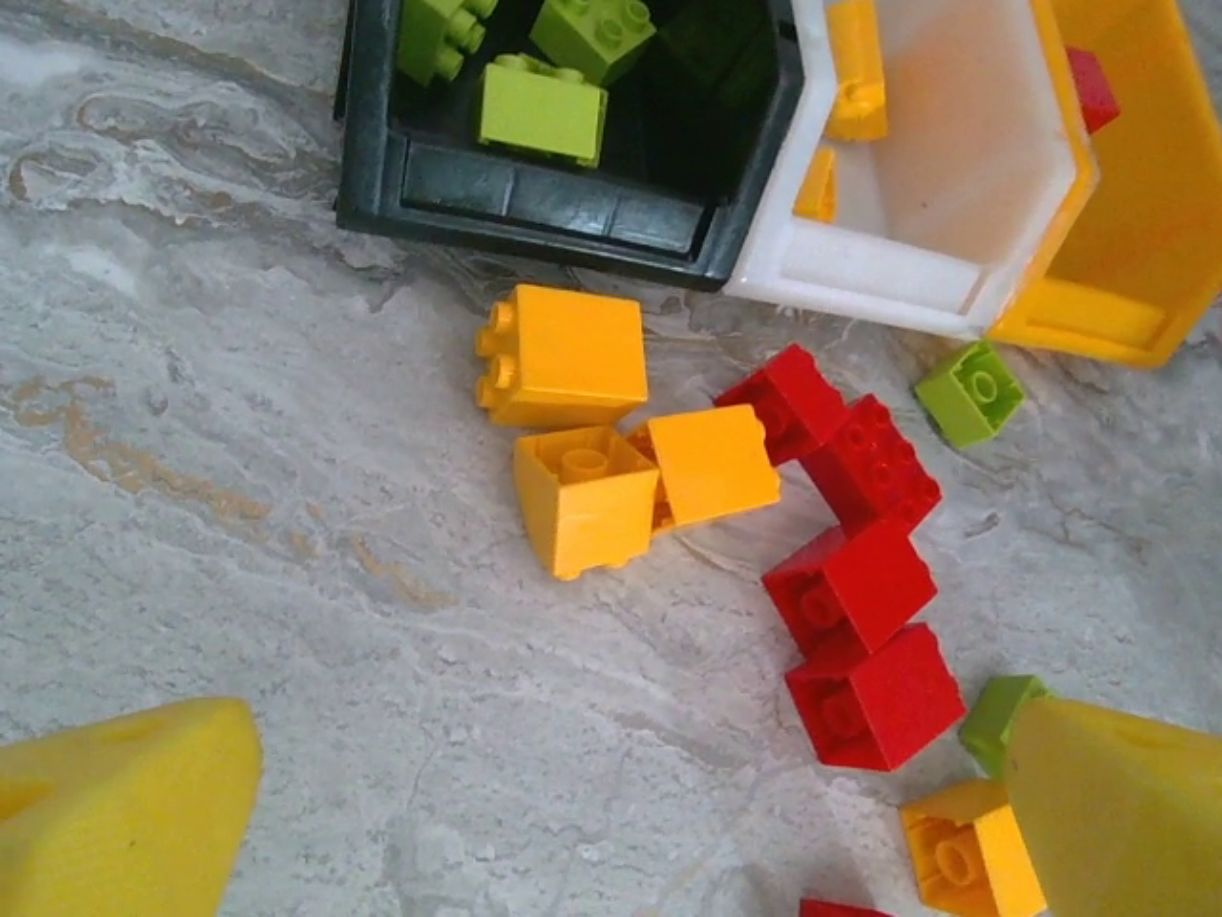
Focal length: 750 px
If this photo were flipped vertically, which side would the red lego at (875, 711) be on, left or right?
right
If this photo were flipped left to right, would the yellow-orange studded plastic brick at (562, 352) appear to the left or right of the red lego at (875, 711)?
right
